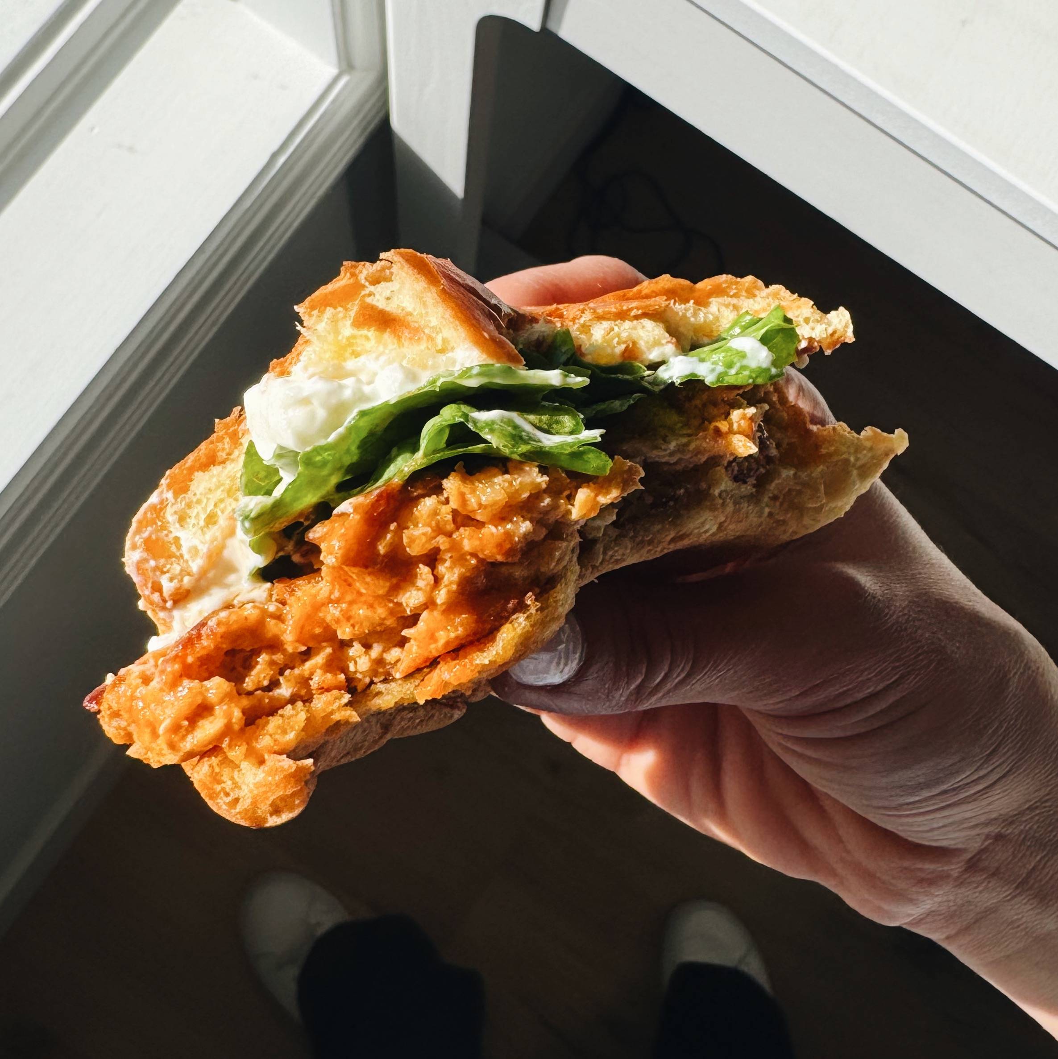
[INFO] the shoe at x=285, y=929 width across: 4.1 in.
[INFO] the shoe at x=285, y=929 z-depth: 55.9 in.
